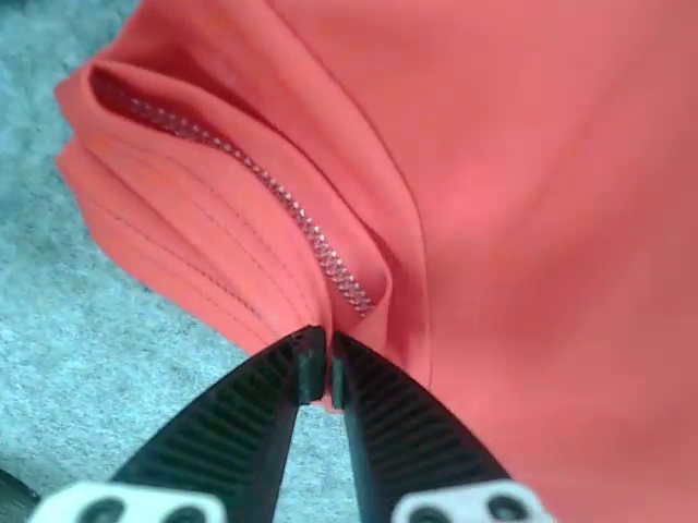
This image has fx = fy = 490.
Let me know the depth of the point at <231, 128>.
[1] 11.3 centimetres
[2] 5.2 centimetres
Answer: 1
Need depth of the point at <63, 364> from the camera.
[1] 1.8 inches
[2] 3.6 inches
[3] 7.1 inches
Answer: 3
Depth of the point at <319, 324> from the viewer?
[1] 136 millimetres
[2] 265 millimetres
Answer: 1
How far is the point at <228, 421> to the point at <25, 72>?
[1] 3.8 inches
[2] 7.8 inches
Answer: 1
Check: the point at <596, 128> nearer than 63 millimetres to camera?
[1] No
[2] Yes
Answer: 1
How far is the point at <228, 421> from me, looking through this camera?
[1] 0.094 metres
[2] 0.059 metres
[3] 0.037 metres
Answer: 1
